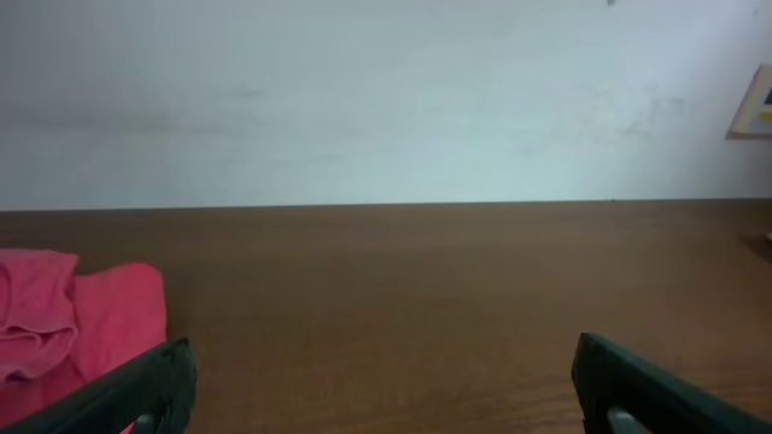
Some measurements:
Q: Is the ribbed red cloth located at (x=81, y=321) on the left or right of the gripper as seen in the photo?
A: Left.
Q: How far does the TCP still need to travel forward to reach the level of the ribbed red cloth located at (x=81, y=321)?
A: Roughly 6.9 inches.
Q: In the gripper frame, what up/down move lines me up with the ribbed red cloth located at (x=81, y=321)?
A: Down 5.6 inches.
